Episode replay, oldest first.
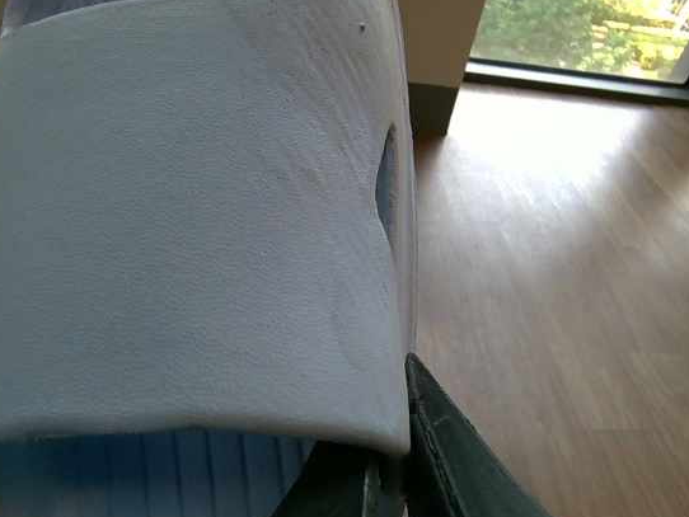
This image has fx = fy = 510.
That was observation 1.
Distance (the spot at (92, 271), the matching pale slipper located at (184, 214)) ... 0.6 inches
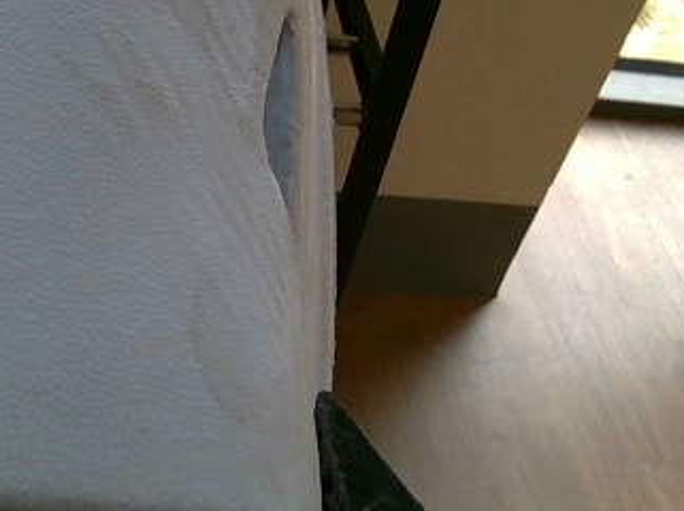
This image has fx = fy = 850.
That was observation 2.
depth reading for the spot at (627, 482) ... 27.2 inches
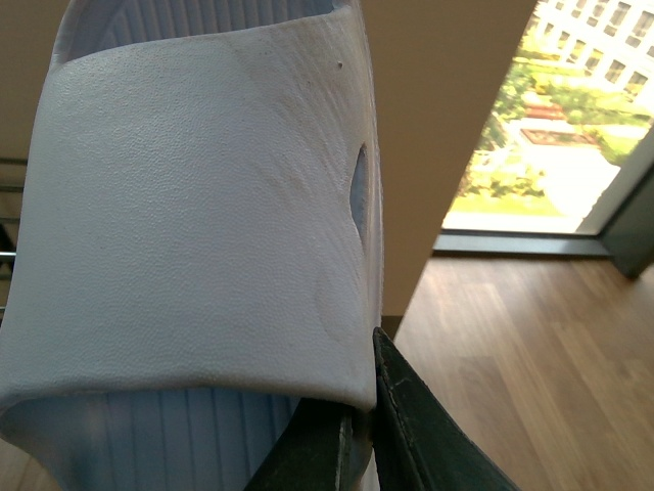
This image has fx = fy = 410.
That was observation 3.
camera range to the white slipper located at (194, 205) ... 2.7 inches
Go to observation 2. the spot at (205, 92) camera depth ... 3.0 inches
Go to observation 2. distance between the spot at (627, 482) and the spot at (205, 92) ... 26.9 inches
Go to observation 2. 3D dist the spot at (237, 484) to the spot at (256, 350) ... 0.5 inches
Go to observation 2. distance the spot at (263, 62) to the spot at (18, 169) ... 1.2 inches
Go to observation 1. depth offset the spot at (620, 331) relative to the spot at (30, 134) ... 26.0 inches
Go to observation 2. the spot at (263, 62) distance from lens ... 3.4 inches
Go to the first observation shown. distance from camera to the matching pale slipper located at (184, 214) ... 2.7 inches
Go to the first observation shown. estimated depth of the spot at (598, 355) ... 27.5 inches
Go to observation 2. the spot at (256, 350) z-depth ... 2.9 inches
